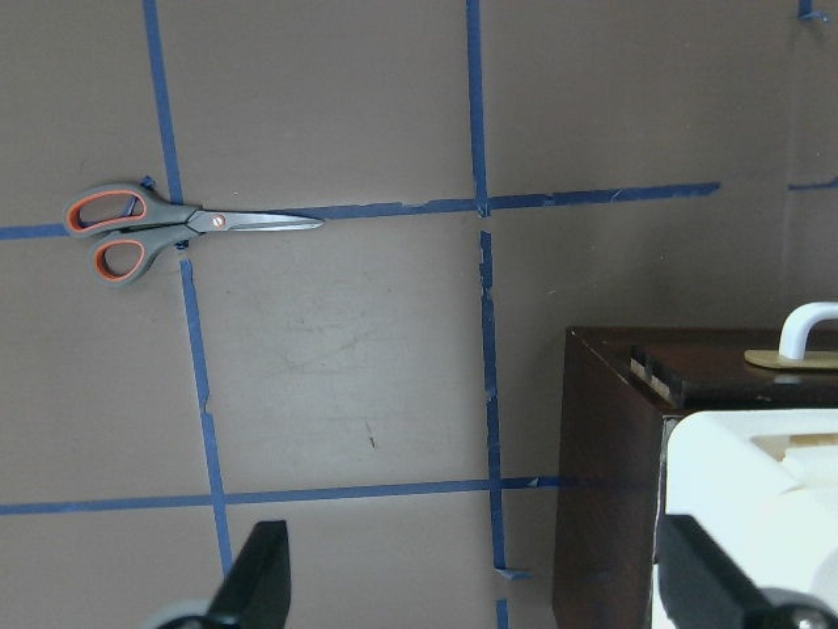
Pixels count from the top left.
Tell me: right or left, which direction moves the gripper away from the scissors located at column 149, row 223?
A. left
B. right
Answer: B
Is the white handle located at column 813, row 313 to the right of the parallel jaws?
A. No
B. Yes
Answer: B
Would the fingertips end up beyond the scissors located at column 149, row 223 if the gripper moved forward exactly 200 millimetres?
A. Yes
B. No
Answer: B
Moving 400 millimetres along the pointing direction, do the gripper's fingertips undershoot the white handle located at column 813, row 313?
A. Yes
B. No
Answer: B
